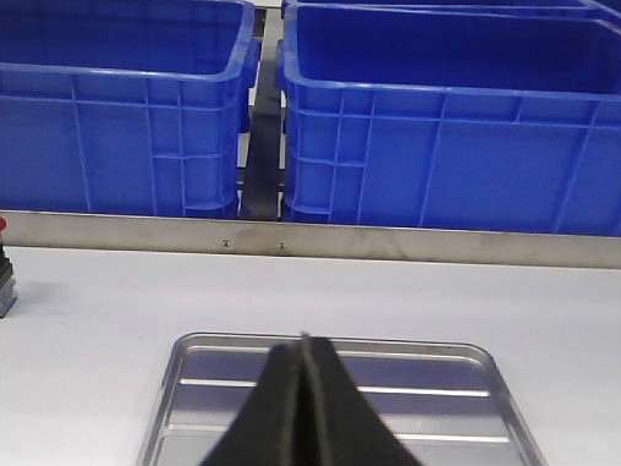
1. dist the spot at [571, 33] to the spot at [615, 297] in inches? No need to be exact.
15
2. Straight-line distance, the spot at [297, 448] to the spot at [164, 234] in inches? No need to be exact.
20
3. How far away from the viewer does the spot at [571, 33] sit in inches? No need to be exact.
30
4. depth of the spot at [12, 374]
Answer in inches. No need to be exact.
16
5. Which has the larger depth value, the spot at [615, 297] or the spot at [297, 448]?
spot at [615, 297]
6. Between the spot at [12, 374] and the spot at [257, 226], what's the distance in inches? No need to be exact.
10
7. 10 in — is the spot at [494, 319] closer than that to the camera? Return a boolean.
False
